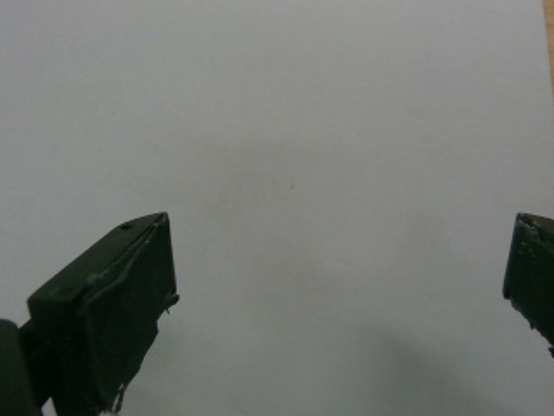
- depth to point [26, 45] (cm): 20
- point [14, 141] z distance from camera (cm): 17
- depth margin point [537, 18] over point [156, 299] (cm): 15
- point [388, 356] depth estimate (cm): 12
